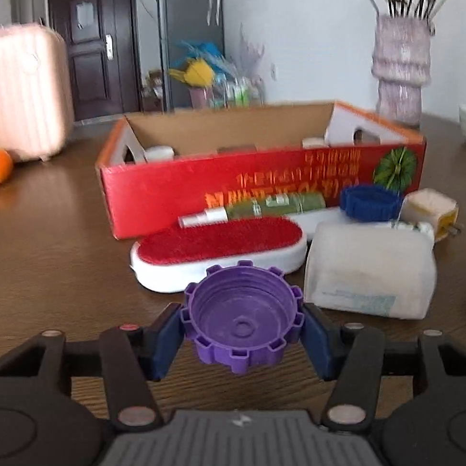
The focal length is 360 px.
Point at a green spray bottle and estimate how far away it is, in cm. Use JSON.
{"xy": [258, 209], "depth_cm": 30.4}
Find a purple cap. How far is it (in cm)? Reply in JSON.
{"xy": [243, 319], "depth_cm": 14.9}
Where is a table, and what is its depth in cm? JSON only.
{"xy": [4, 278], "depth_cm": 26.6}
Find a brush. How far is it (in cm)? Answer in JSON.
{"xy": [220, 250], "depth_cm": 25.1}
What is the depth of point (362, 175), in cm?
34.4
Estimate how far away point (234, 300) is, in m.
0.156
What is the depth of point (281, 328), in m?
0.142
